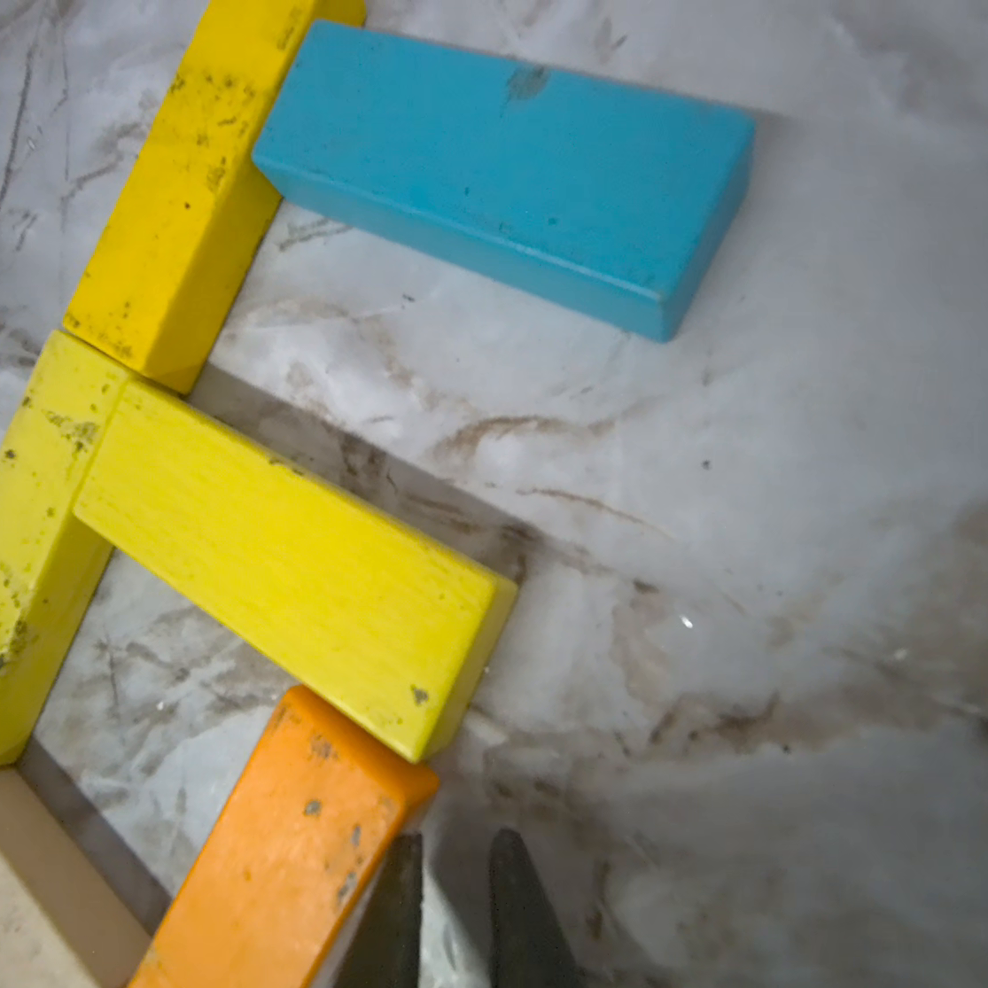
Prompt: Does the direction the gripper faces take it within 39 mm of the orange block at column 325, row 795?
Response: Yes.

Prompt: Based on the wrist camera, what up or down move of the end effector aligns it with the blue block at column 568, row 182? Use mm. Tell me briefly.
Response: 91 mm up relative to the gripper axis.

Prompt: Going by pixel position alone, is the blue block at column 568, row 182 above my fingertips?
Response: Yes.

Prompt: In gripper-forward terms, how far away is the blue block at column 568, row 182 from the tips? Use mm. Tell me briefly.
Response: 45 mm more.

